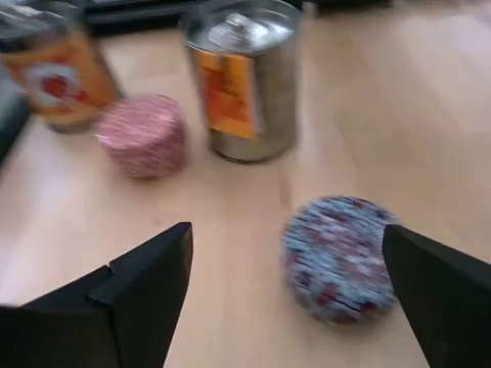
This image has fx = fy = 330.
Query: Tell me the distance from the viewpoint to the pink holder near (x=144, y=133). In inches, please.
Result: Approx. 8.9 inches
Query: Tell me the sideways offset of the pink holder near (x=144, y=133) relative to the end effector. In inches, please.
Result: 3.5 inches to the left
Query: Check the distance from my fingertips to the small round purple-speckled holder near (x=337, y=255). In inches, please.
Result: Approx. 2.1 inches
Query: The pink holder near (x=144, y=133) relative to the end effector axis, up/down, as seen from the wrist camera, in inches?
Result: 0.3 inches up
